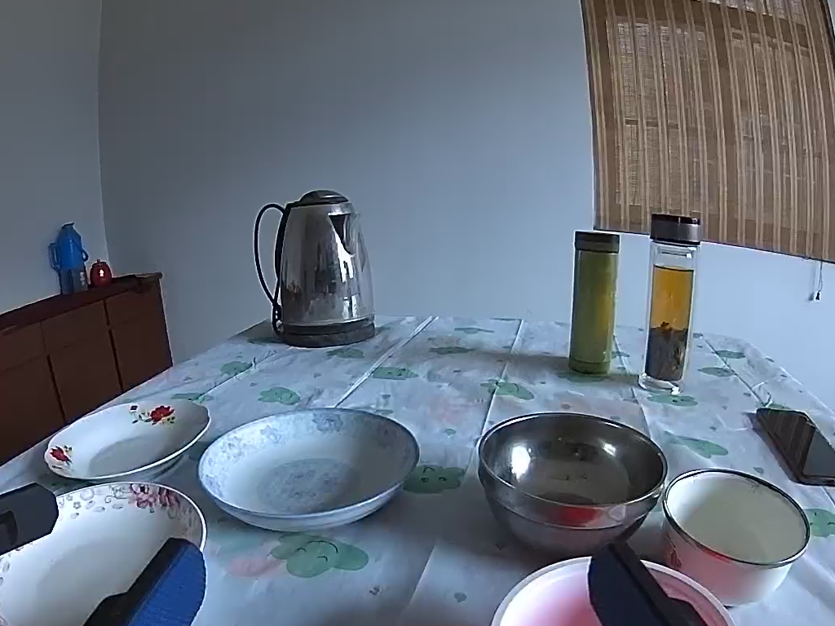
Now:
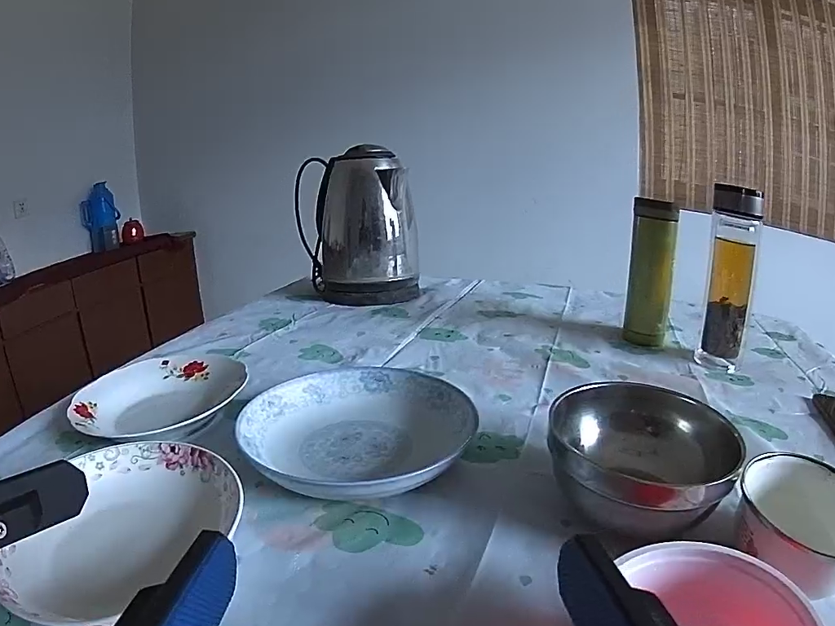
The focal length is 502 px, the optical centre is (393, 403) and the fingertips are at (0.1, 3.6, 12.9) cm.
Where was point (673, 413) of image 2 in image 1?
[600, 438]
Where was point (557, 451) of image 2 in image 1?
[487, 481]
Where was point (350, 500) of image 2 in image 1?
[303, 531]
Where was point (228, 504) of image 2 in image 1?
[193, 537]
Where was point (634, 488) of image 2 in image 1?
[558, 511]
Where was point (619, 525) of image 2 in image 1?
[546, 544]
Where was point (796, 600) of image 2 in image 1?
[711, 607]
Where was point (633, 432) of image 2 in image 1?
[562, 458]
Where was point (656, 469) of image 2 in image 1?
[585, 491]
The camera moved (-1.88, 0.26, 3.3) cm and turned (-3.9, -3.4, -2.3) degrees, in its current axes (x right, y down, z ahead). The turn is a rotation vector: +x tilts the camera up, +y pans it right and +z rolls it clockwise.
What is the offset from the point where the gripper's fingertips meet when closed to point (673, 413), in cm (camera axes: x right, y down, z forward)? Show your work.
Same point in image 1: (600, 438)
Lens distortion: too large to triangulate
Depth by eye: about 30.2 cm
Right of the camera: about 19.0 cm
Down from the camera: about 0.7 cm
From the fingertips = (right, down, depth) - fingertips = (19.0, 0.7, 30.2) - (0.1, 3.6, 12.9) = (18.9, -2.9, 17.3) cm
Is that point where the fingertips would close? no
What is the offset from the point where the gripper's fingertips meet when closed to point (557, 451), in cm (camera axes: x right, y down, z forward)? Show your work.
Same point in image 1: (487, 481)
Lens distortion: too large to triangulate
Depth by eye: about 27.3 cm
Right of the camera: about 9.3 cm
Down from the camera: about 2.7 cm
From the fingertips = (right, down, depth) - fingertips = (9.3, 2.7, 27.3) - (0.1, 3.6, 12.9) = (9.2, -0.9, 14.4) cm
Is that point where the fingertips would close? no
